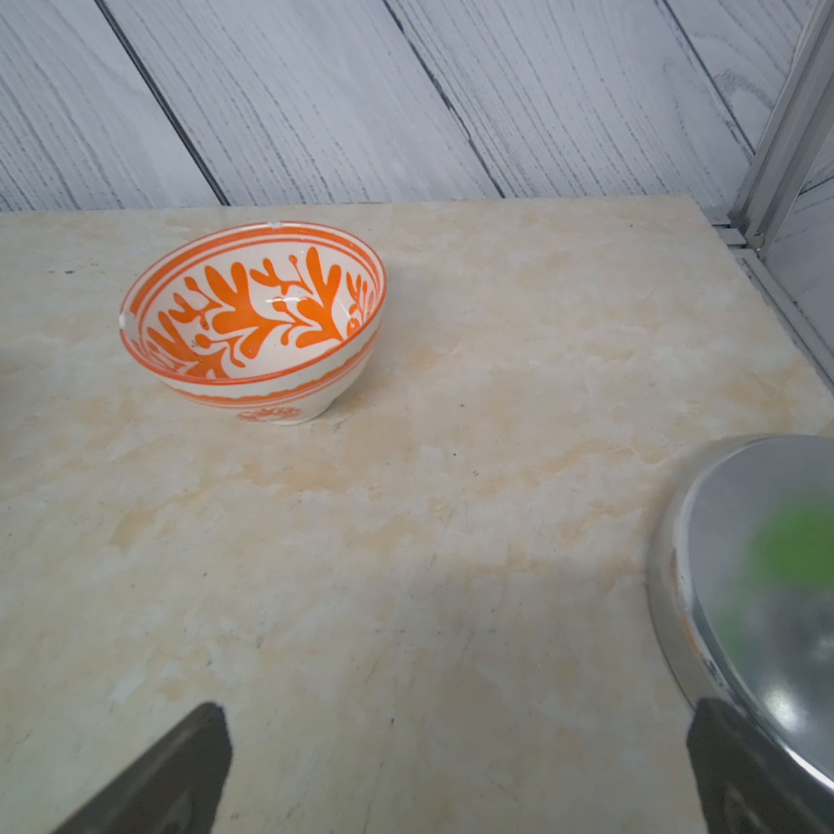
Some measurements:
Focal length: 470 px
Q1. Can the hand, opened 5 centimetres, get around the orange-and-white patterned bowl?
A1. no

